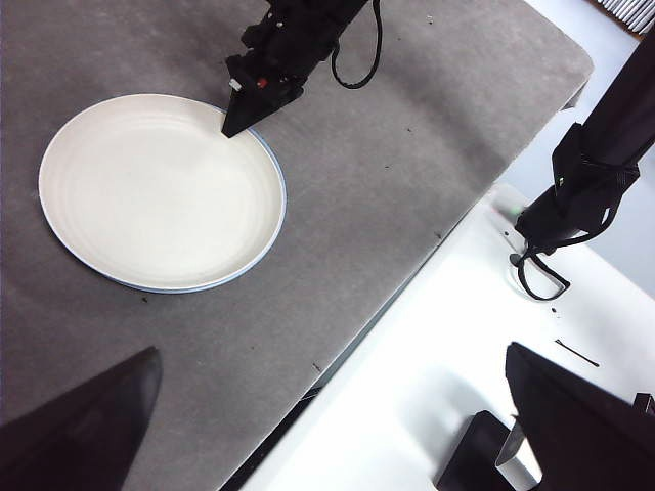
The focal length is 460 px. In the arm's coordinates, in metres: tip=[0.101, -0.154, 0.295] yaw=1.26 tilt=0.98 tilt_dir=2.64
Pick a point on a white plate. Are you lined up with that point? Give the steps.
White plate: pixel (169, 205)
Spot straight below the gripper: (234, 489)
Offset right in the picture ≈ -0.091 m
Offset up in the picture ≈ 0.239 m
Picture right, in the arm's axes = (cos(yaw), sin(yaw)) = (cos(1.26), sin(1.26)) = (0.306, 0.952)
Picture up, in the arm's axes = (-sin(yaw), cos(yaw)) = (-0.952, 0.306)
Move = offset right × picture right + offset up × picture up = -0.091 × (0.306, 0.952) + 0.239 × (-0.952, 0.306) = (-0.255, -0.013) m
Goal = tip + move = (0.101, -0.154) + (-0.255, -0.013) = (-0.154, -0.167) m
Distance to move = √((-0.255)² + (-0.013)²) = 0.255 m
Lined up (within 0.02 m)? 0.255 ≥ 0.02, so no
